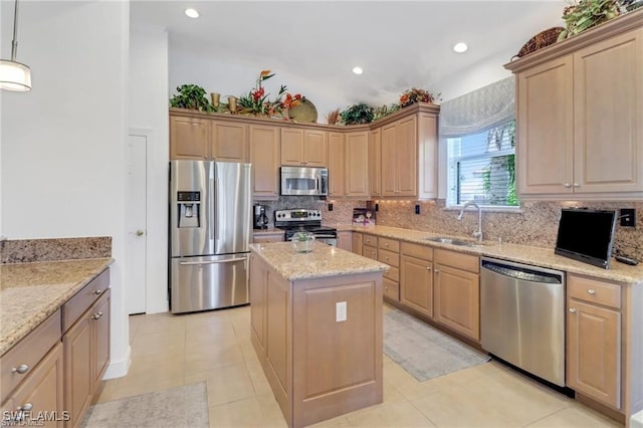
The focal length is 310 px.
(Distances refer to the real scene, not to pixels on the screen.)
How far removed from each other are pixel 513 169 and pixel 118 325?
3943 millimetres

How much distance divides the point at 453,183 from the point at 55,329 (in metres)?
4.01

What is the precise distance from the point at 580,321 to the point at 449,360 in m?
1.04

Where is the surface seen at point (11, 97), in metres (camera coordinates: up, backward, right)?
(0.78, -2.11, -2.09)

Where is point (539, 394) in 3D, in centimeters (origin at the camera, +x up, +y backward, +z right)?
(-128, -221, 154)

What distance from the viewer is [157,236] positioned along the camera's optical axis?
12.5 ft

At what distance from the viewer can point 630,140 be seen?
2008 millimetres

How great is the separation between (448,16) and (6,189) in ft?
12.9

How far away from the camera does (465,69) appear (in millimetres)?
3727

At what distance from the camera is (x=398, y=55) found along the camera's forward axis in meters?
3.91

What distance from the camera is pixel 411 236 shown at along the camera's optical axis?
12.6 ft

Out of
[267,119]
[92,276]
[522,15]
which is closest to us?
[92,276]

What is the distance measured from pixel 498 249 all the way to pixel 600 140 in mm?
1110

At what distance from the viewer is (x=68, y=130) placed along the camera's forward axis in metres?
2.22

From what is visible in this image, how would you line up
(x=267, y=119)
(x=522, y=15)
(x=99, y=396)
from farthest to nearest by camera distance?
(x=267, y=119), (x=522, y=15), (x=99, y=396)

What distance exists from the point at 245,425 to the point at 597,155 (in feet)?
9.67

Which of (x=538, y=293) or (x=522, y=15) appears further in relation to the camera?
(x=522, y=15)

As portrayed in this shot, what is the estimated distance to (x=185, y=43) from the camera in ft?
13.4

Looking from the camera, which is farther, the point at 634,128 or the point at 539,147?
the point at 539,147

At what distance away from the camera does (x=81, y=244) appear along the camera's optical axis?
227 cm

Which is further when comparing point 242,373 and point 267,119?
point 267,119

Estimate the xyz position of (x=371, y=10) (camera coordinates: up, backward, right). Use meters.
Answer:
(2.07, -3.18, 0.51)

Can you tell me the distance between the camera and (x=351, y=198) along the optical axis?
16.7 ft
